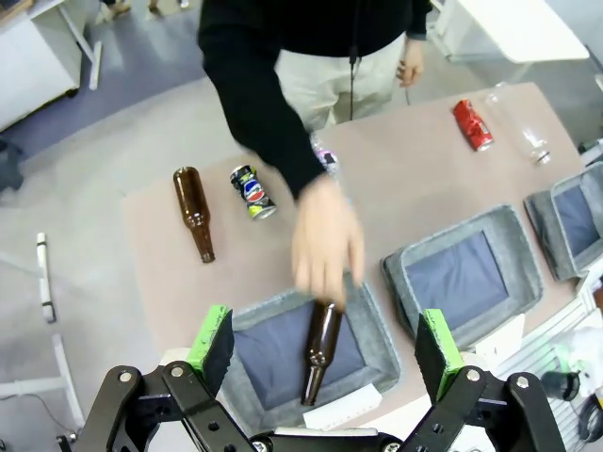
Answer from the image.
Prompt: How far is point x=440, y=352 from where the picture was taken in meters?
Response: 0.110 m.

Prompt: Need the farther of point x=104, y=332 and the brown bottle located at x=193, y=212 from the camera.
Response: Point x=104, y=332.

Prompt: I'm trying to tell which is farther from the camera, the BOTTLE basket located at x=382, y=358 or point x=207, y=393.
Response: The BOTTLE basket located at x=382, y=358.

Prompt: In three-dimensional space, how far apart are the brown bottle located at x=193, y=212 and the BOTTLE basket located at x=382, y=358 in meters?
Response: 0.441 m.

